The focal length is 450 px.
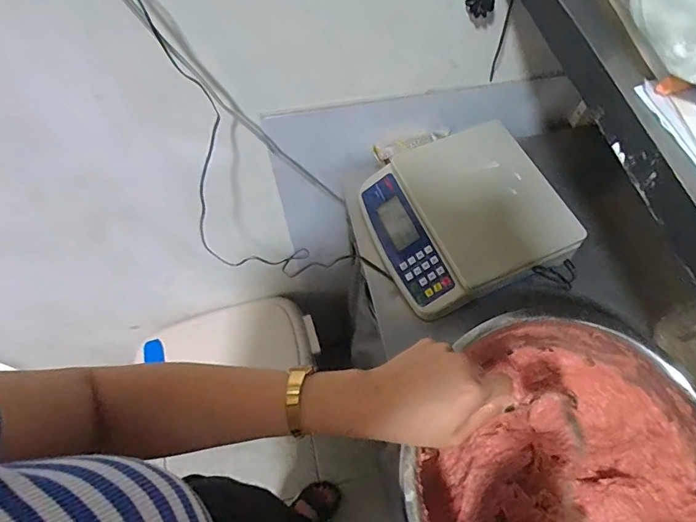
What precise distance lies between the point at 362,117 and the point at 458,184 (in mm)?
158

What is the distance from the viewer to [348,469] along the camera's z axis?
3.941ft

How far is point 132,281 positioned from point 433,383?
0.667m

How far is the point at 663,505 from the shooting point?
38.6cm

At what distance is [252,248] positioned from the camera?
802 mm

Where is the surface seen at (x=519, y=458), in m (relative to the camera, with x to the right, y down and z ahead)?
(0.171, 0.196, 0.436)

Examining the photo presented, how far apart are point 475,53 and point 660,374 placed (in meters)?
0.411

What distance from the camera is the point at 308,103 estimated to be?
58.2 centimetres

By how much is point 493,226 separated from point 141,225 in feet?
1.796

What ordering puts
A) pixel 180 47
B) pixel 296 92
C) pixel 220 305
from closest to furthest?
pixel 180 47, pixel 296 92, pixel 220 305

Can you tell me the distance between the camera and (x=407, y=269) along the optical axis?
1.862 feet

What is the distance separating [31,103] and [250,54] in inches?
9.99

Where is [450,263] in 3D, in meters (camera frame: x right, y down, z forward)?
(0.125, 0.003, 0.539)

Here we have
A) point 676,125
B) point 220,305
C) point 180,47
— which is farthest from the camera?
point 220,305

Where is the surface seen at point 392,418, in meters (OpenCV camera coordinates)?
(0.032, 0.113, 0.323)

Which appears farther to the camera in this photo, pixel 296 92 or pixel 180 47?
pixel 296 92

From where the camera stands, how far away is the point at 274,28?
0.504 m

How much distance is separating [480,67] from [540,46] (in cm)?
8.1

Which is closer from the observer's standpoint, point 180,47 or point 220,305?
point 180,47

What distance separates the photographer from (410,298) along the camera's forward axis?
21.88 inches

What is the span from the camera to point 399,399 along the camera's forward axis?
32.4 cm

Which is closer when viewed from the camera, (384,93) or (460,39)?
(460,39)

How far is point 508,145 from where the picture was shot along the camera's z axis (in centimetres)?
57.3
